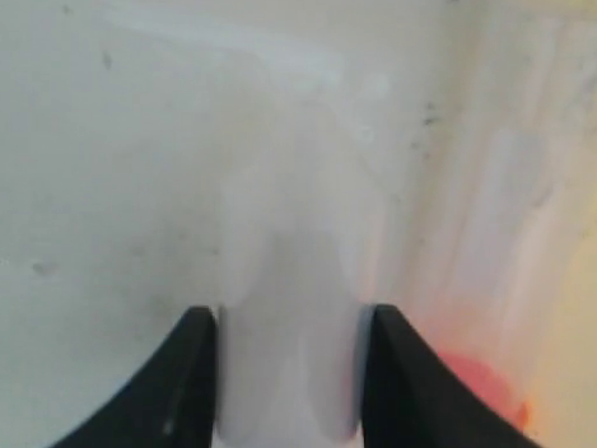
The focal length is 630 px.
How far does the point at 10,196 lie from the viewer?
113 mm

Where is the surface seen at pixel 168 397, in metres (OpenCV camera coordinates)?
(-0.017, 0.022, 0.083)

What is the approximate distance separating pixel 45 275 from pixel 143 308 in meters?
0.020

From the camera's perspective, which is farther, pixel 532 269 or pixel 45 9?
pixel 532 269

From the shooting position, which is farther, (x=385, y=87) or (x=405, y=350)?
(x=385, y=87)

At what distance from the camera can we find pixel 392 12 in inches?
4.65

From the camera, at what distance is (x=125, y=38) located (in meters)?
0.106

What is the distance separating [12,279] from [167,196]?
0.033 metres

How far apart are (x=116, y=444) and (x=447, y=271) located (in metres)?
0.088

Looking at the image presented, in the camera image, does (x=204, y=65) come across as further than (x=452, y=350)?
No

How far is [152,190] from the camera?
12.0 centimetres

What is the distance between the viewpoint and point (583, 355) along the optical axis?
0.142m

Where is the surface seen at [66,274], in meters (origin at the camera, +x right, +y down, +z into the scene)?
(-0.045, 0.010, 0.123)

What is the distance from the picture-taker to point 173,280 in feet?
0.426

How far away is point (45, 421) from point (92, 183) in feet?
0.185

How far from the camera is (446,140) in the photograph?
13.1 centimetres

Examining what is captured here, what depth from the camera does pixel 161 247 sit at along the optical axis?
12.6 cm

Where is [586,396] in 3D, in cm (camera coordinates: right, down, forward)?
(6.4, 3.8, 14.4)

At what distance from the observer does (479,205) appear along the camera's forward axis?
0.445 ft
